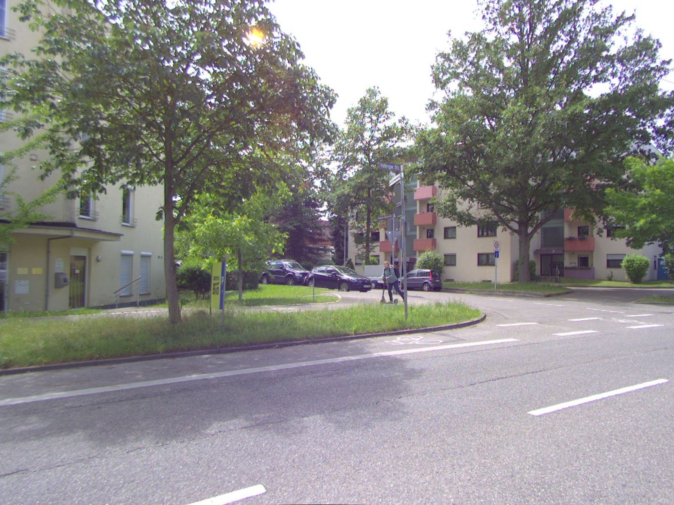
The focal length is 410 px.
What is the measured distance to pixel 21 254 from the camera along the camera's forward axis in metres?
14.5

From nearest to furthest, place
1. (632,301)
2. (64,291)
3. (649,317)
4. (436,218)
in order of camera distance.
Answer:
1. (649,317)
2. (64,291)
3. (632,301)
4. (436,218)

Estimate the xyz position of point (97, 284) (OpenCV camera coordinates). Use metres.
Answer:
(-10.48, 1.34, 17.80)

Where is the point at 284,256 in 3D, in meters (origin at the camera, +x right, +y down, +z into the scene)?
(-6.11, 0.42, 48.19)

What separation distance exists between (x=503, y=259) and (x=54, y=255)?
35.3m

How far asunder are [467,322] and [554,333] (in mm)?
2172

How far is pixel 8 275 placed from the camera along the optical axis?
46.7 feet

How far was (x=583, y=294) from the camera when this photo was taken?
74.8 ft

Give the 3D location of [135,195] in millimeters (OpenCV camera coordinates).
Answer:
(-10064, -2711, 20393)

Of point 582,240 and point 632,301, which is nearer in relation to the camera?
point 632,301

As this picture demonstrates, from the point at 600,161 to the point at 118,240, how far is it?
2660cm

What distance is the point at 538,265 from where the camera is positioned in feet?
140

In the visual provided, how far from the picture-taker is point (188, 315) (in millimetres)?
9076

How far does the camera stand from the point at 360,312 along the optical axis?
422 inches

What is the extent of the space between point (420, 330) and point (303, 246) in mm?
43499

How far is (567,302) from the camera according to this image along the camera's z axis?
17806 mm

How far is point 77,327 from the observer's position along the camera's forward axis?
25.0ft

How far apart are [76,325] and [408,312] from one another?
25.2 ft

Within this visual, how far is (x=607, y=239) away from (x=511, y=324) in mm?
33981

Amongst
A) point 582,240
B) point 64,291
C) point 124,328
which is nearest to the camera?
point 124,328

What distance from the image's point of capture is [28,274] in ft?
47.9

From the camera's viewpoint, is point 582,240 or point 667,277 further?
point 582,240

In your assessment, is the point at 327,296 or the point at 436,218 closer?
the point at 327,296
